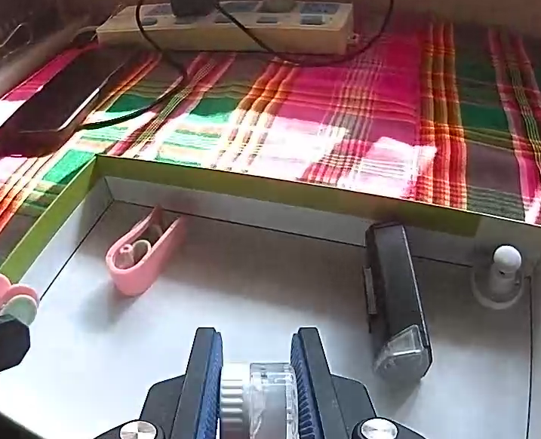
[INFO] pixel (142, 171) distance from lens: 24.3 centimeters
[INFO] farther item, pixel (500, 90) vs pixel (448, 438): pixel (500, 90)
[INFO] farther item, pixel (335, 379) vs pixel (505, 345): pixel (505, 345)
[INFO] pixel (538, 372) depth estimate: 16.1 centimeters
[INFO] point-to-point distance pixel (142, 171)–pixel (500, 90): 28.4 centimeters
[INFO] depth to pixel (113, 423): 17.1 centimeters
